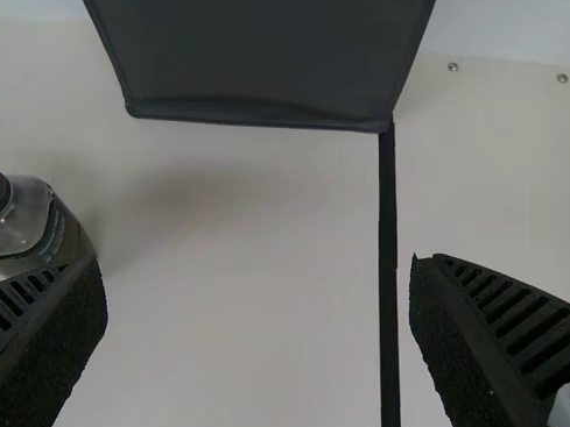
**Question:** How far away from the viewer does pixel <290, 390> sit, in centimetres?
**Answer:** The depth is 40.3 centimetres.

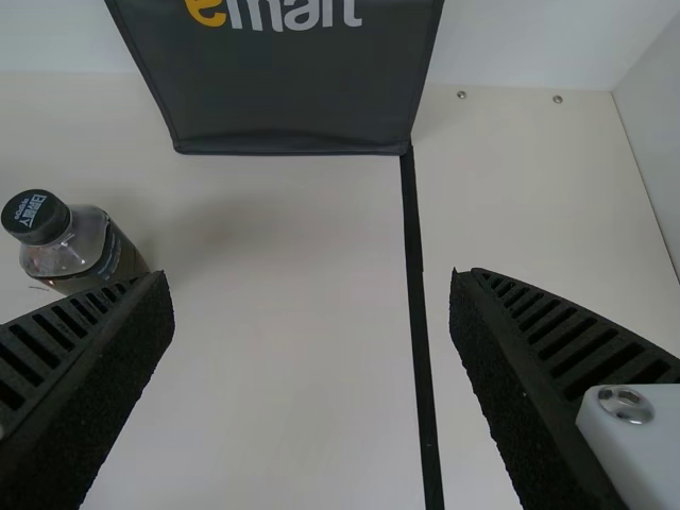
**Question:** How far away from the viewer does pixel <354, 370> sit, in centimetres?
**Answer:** The depth is 42.2 centimetres.

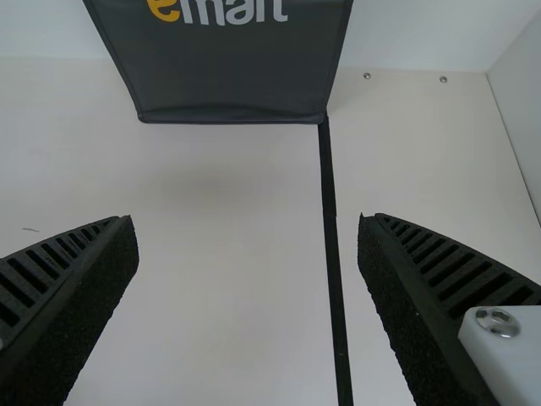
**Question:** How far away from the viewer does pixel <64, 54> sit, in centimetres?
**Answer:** The depth is 56.9 centimetres.

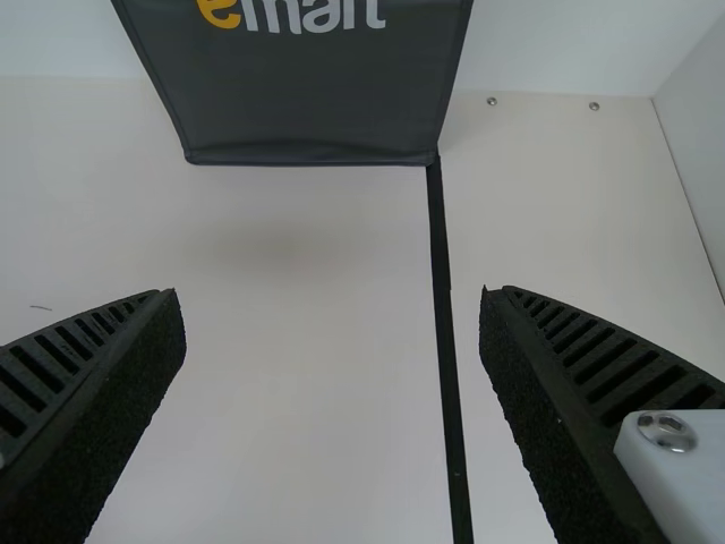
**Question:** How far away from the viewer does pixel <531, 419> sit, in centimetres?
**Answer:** The depth is 8.4 centimetres.

